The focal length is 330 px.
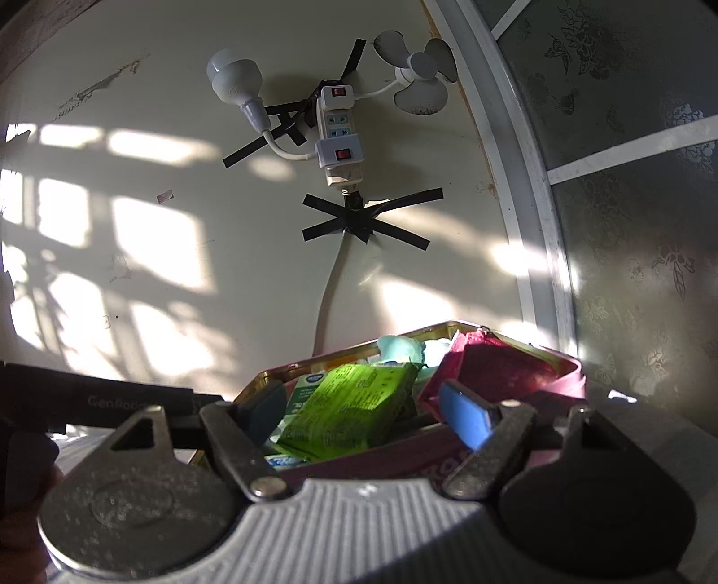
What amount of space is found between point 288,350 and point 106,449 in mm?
479

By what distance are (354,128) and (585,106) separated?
348mm

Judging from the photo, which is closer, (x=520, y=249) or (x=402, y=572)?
(x=402, y=572)

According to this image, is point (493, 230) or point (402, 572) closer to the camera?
point (402, 572)

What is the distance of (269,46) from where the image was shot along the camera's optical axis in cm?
45.8

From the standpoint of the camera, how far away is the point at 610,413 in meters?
0.23

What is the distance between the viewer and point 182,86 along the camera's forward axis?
1.468 ft

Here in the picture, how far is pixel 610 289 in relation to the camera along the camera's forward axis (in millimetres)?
387

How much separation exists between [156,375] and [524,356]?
0.57m

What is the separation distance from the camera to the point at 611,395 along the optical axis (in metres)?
0.26

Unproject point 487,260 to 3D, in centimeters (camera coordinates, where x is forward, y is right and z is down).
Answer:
(54.9, 20.7, -8.4)

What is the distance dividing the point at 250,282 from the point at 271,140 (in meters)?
0.22

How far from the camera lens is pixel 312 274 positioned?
0.52 m

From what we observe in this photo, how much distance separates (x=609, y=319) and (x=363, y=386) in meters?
0.39

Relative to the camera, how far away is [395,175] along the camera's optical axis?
20.30 inches

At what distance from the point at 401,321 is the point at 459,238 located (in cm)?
17.0

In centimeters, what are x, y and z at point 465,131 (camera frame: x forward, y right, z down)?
(52.0, 17.4, -31.5)

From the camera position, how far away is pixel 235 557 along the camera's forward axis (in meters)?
0.04

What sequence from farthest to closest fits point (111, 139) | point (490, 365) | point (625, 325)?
point (111, 139), point (625, 325), point (490, 365)

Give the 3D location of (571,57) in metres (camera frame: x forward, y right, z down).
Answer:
(0.288, 0.272, -0.336)

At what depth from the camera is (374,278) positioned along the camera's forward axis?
53.0 cm

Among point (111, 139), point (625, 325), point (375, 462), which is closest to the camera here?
point (375, 462)

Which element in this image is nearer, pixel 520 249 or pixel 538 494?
pixel 538 494
